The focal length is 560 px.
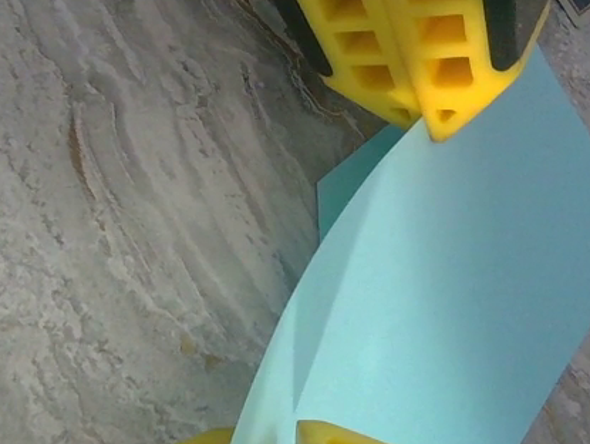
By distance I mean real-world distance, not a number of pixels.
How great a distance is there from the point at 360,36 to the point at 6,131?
0.297 feet

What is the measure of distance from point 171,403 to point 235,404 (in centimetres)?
1.6

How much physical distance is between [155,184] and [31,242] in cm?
3.5

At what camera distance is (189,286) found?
14.2cm

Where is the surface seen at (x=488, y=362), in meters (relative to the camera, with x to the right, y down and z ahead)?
(0.055, 0.040, 0.159)

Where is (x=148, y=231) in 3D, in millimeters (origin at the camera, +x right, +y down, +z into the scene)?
(-38, 2, 142)

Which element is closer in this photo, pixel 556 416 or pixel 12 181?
pixel 12 181

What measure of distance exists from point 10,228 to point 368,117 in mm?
116

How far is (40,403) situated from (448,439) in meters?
0.102

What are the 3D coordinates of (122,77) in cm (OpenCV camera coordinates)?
(-4.8, -4.1, 15.5)

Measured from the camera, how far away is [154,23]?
6.53 inches

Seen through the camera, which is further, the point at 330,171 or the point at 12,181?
the point at 330,171

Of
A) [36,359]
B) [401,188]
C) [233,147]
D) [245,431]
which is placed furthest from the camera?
[233,147]

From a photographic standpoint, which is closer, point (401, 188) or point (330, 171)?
point (401, 188)

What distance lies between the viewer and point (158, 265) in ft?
0.460

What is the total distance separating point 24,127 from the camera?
0.138m

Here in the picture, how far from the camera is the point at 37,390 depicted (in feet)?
0.389

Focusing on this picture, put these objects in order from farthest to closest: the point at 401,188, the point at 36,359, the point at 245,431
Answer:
the point at 401,188 → the point at 36,359 → the point at 245,431

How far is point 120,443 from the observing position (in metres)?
0.122

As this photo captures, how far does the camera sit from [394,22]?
0.395 ft

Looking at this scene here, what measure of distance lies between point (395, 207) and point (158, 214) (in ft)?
0.201

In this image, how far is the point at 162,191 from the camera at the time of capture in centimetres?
14.8

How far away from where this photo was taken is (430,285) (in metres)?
0.148
